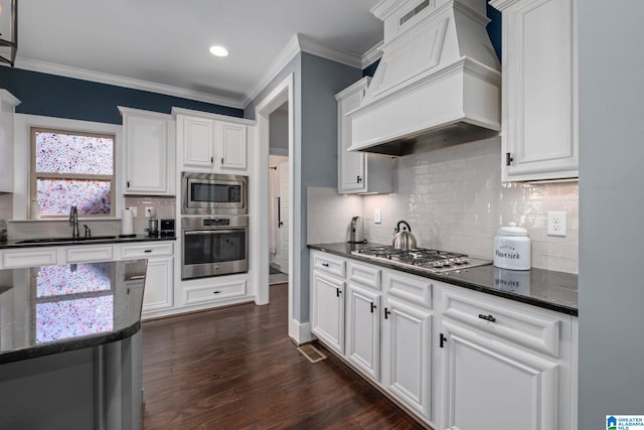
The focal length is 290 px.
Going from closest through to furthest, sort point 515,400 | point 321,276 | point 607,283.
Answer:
point 607,283 < point 515,400 < point 321,276

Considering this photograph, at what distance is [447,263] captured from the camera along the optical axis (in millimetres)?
1707

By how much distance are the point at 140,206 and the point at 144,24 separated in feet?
6.90

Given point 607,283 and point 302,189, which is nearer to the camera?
point 607,283

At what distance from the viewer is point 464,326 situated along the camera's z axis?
1395 mm

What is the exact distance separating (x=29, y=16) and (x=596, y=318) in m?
4.10

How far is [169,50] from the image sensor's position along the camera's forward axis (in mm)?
2982

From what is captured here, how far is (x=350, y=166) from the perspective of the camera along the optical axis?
109 inches

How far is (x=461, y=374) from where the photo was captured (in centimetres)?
140

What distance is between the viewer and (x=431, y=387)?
1563 millimetres

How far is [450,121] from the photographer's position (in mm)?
1620

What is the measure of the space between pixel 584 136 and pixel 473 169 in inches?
48.6

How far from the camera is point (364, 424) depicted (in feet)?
5.55

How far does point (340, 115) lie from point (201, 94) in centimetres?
231

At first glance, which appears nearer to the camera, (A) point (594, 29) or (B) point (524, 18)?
(A) point (594, 29)

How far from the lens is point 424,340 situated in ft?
5.21

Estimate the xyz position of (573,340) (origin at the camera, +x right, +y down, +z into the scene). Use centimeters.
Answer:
(89, 44, 103)

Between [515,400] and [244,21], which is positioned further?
[244,21]

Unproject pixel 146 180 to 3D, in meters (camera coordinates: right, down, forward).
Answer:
(-2.13, -0.42, 3.53)

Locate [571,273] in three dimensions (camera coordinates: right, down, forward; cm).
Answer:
(131, 31, 153)

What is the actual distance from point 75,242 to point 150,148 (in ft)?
4.25

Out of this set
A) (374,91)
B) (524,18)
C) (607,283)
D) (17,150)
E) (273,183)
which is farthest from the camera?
(273,183)

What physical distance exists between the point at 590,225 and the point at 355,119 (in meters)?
1.79
